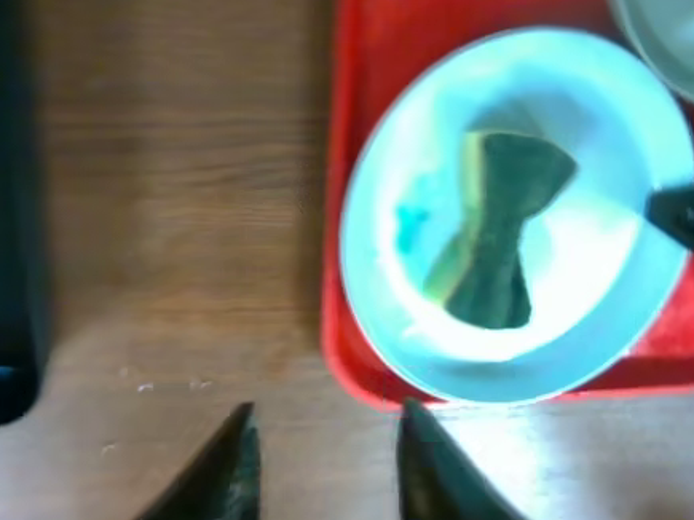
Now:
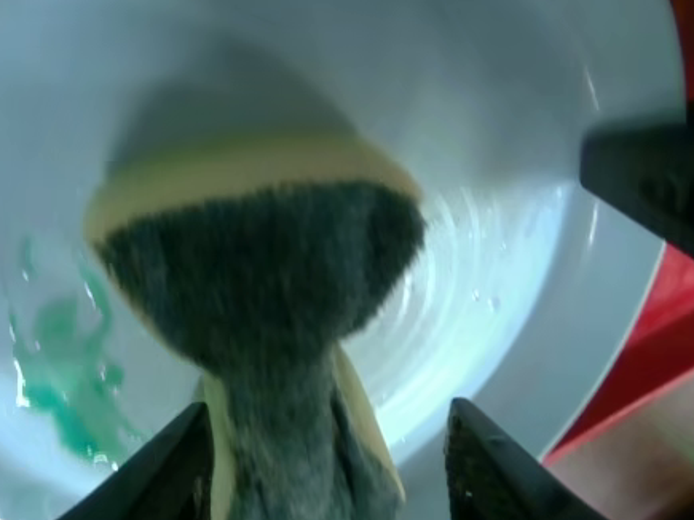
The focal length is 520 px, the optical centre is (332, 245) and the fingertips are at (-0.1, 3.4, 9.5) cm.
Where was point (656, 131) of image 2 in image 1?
[685, 192]
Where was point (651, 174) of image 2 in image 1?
[680, 212]
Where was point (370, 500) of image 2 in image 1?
[525, 301]
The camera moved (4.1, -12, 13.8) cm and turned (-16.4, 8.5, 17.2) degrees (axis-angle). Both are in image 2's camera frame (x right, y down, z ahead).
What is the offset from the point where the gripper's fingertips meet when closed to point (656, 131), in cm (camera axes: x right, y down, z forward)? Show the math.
Match in image 1: (685, 192)
Lens distortion: small
With the camera's turn undone = (685, 192) rotated by (16.4, -8.5, -17.2) degrees = (557, -50)
Parallax in y = -50 - 131 = -181 px
Pixels from centre = -50 - 245 = -295 px
Depth = (focal length · move down - pixels from centre · move ahead) / parallax = (520 · (-12) - (-295) · 13.8) / (-181) = (-6240 - (-4071)) / (-181) = -2169 / (-181) = 12.0 cm
Right of the camera = (x - centre x) · depth / focal length = (656 - 332) · 12.0 / 520 = 7.5 cm
Down from the camera = (y - centre y) · depth / focal length = (131 - 245) · 12.0 / 520 = -2.6 cm
Offset = (right, down, depth) - fingertips = (7.5, -2.6, 12.0) - (-0.1, 3.4, 9.5) = (7.6, -6.0, 2.5) cm
If I closed now, would that point be between the fingertips? no
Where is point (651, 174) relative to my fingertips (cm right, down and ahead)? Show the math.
Match in image 1: (680, 212)
Lens distortion: small
With the camera's turn undone = (680, 212) rotated by (16.4, -8.5, -17.2) degrees = (556, -27)
Parallax in y = -27 - 174 = -201 px
Pixels from centre = -27 - 245 = -272 px
Depth = (focal length · move down - pixels from centre · move ahead) / parallax = (520 · (-12) - (-272) · 13.8) / (-201) = (-6240 - (-3753.6)) / (-201) = -2486.4 / (-201) = 12.4 cm
Right of the camera = (x - centre x) · depth / focal length = (651 - 332) · 12.4 / 520 = 7.6 cm
Down from the camera = (y - centre y) · depth / focal length = (174 - 245) · 12.4 / 520 = -1.7 cm
Offset = (right, down, depth) - fingertips = (7.6, -1.7, 12.4) - (-0.1, 3.4, 9.5) = (7.7, -5.1, 2.9) cm
If I closed now, would that point be between the fingertips? no
